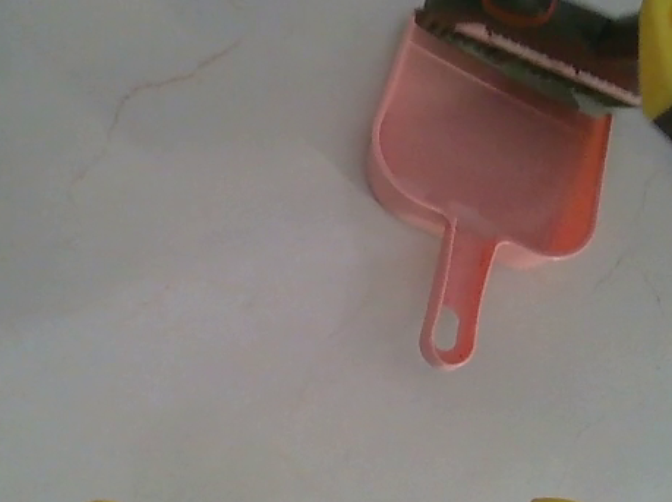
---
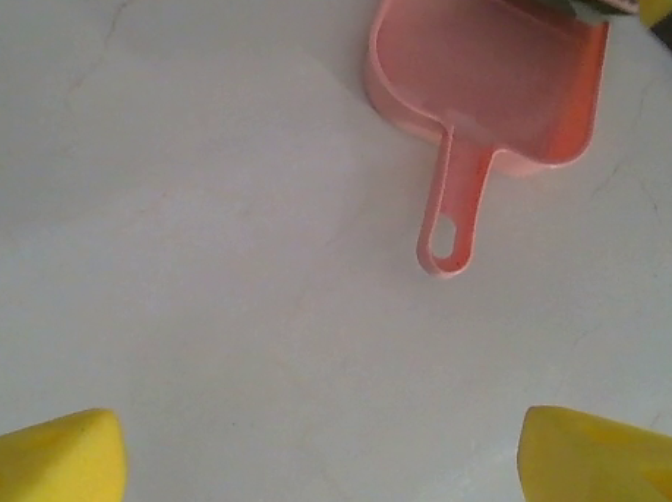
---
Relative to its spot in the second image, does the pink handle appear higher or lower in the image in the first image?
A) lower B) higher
A

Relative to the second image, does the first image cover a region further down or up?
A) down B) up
B

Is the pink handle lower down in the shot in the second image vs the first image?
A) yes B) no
B

